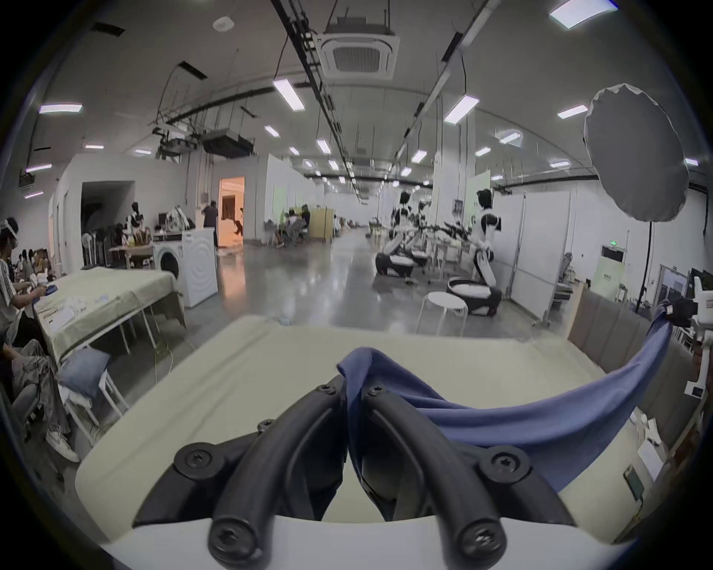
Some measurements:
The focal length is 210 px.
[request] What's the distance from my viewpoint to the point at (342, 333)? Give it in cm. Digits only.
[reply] 96
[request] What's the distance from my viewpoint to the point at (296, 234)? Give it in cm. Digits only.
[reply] 668
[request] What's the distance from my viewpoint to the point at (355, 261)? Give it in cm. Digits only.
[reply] 505
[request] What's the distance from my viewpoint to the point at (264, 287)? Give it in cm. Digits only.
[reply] 290
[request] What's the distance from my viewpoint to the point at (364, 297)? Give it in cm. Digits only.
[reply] 280
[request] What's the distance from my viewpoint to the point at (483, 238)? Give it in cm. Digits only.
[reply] 218
